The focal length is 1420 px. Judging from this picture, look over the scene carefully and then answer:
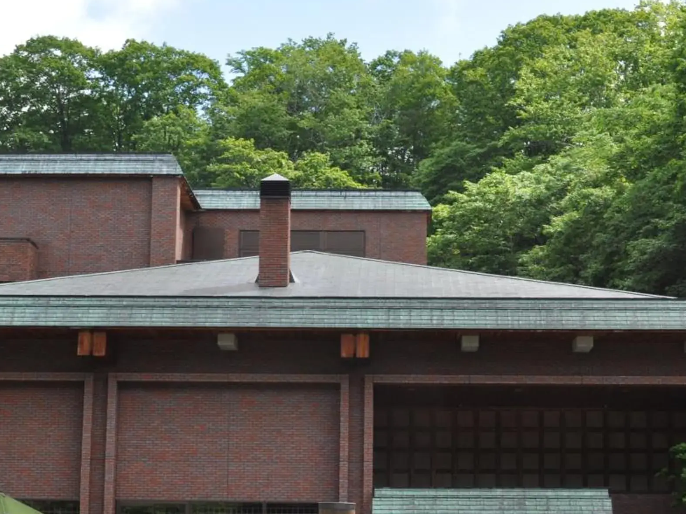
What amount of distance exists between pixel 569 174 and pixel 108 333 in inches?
1420

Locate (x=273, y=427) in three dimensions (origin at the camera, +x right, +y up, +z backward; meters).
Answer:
(-1.55, -3.83, -31.80)

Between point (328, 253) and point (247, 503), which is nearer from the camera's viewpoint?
point (247, 503)

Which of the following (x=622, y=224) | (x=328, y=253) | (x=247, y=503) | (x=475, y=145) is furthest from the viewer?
(x=475, y=145)

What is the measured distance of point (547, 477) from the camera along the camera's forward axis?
34.9 meters

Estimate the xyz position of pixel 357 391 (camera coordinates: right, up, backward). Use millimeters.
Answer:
(315, -3039, -31935)

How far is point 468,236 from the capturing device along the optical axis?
209 feet

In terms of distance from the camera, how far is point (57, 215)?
45.1 metres

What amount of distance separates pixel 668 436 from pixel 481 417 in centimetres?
461

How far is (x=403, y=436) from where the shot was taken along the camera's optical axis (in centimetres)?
3511

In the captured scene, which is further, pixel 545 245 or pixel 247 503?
pixel 545 245

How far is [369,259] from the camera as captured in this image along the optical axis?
4286 centimetres

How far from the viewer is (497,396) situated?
34443 millimetres

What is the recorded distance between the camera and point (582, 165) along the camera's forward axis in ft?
210

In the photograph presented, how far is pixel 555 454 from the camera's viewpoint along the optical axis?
35.0 meters

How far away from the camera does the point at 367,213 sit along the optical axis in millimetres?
48350

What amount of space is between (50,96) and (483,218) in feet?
92.4

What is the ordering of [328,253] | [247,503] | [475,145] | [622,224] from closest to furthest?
[247,503]
[328,253]
[622,224]
[475,145]

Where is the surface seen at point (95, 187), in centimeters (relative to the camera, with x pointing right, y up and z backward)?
(-791, 221, -4521)

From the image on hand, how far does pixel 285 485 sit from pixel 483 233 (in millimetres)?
33947

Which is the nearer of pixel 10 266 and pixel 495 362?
pixel 495 362

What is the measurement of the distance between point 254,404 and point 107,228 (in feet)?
48.3

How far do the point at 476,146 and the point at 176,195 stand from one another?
119 feet
